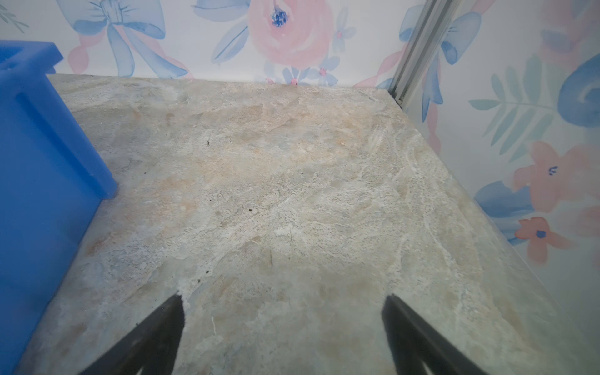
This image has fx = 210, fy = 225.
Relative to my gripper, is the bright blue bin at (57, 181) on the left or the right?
left
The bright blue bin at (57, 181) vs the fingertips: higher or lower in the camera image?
higher
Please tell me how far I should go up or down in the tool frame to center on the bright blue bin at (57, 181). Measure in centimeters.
2.2 up
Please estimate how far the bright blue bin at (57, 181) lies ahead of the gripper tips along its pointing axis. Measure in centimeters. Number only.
7.8
